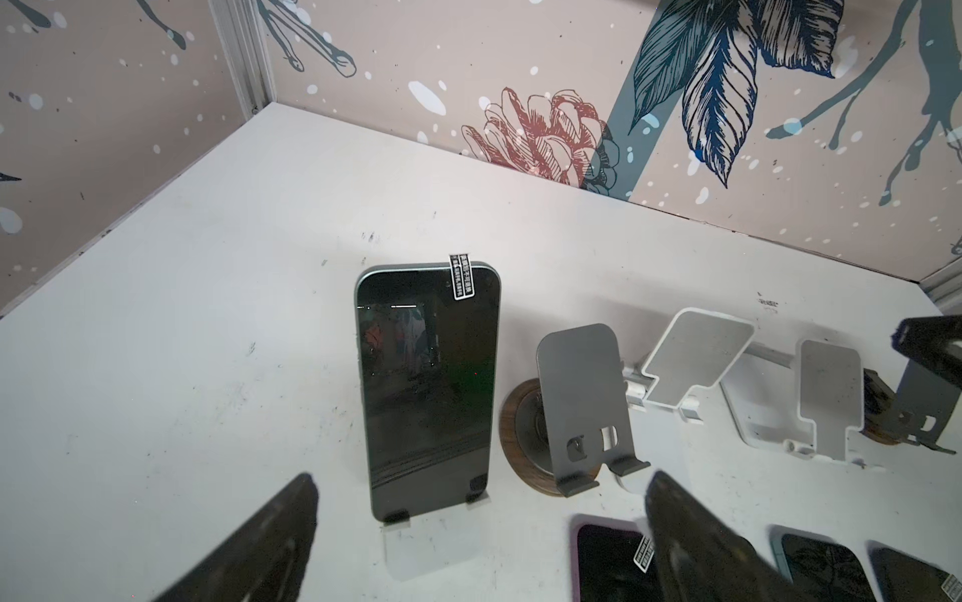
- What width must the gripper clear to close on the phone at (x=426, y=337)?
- 7.1 cm
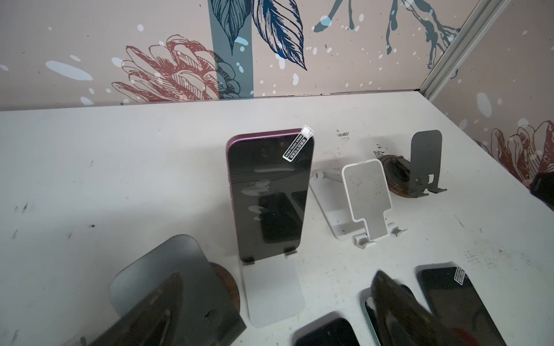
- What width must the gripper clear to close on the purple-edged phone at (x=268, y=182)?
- 7.1 cm
